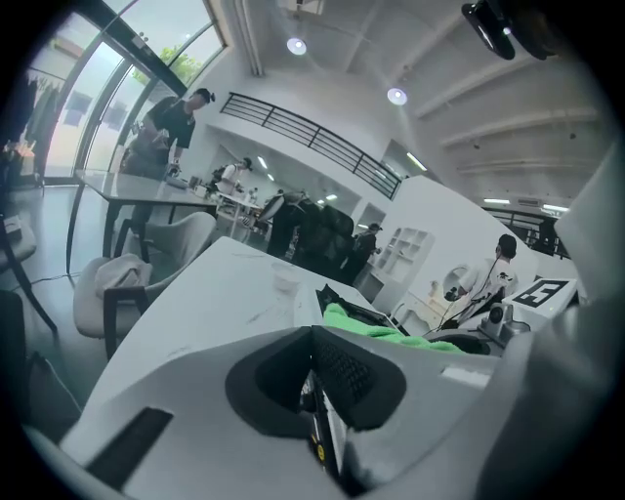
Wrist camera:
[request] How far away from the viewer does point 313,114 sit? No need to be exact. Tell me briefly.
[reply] It's about 3.4 meters away.
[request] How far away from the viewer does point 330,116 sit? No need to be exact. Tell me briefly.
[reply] It's about 3.5 meters away.
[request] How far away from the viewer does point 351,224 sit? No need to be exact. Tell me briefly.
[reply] It's about 1.2 meters away.
